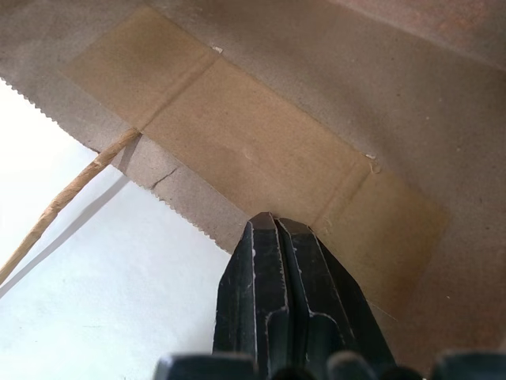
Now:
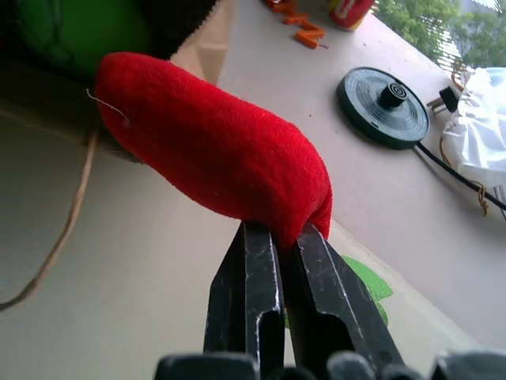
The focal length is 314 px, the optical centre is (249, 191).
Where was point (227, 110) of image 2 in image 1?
moved
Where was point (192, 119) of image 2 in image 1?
moved
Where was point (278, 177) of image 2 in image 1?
moved
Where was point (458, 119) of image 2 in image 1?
out of view
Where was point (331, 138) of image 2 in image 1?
out of view
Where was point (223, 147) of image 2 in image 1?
moved
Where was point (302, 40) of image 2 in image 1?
out of view
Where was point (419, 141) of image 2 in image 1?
out of view
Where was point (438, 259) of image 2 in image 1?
out of view
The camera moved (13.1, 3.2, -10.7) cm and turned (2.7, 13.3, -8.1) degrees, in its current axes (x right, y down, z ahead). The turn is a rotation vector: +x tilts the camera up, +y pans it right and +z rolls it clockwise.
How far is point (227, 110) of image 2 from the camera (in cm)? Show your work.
Match in image 1: it moved, so can't triangulate
Depth ≈ 8.2 cm
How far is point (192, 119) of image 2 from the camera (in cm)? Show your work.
Match in image 1: it moved, so can't triangulate
Depth ≈ 8.3 cm
